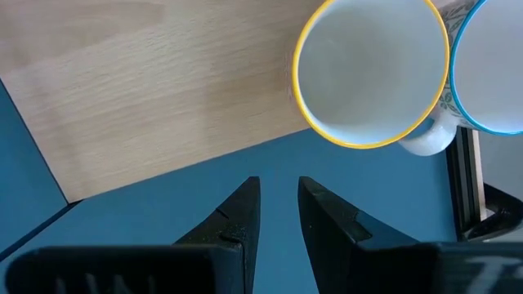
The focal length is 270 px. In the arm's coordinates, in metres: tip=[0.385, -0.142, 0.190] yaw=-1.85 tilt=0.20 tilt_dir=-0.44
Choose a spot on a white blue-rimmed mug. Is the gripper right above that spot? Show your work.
White blue-rimmed mug: at (480, 104)
Where the gripper would land: (266, 140)
Offset right in the image: about 0.123 m
Offset up in the image: about 0.035 m
Image right, in the arm's axes = (cos(yaw), sin(yaw)) = (cos(-1.85), sin(-1.85)) = (-0.276, -0.961)
Image up, in the arm's axes = (-sin(yaw), cos(yaw)) = (0.961, -0.276)
Move = offset right * image right + offset up * image up = 0.123 * (-0.276, -0.961) + 0.035 * (0.961, -0.276) = (0.000, -0.128) m
Target = tip + move = (0.385, -0.142) + (0.000, -0.128) = (0.385, -0.270) m
Distance to move = sqrt(0.000^2 + (-0.128)^2) = 0.128 m
Lined up (within 0.02 m)? 0.128 >= 0.02, so no
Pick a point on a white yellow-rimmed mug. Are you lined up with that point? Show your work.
White yellow-rimmed mug: at (393, 72)
Where the gripper would land: (266, 140)
Offset right in the image: about 0.073 m
Offset up in the image: about 0.054 m
Image right, in the arm's axes = (cos(yaw), sin(yaw)) = (cos(-1.85), sin(-1.85)) = (-0.276, -0.961)
Image up, in the arm's axes = (-sin(yaw), cos(yaw)) = (0.961, -0.276)
Move = offset right * image right + offset up * image up = 0.073 * (-0.276, -0.961) + 0.054 * (0.961, -0.276) = (0.032, -0.085) m
Target = tip + move = (0.385, -0.142) + (0.032, -0.085) = (0.417, -0.227) m
Distance to move = sqrt(0.032^2 + (-0.085)^2) = 0.091 m
Lined up (within 0.02 m)? 0.091 >= 0.02, so no
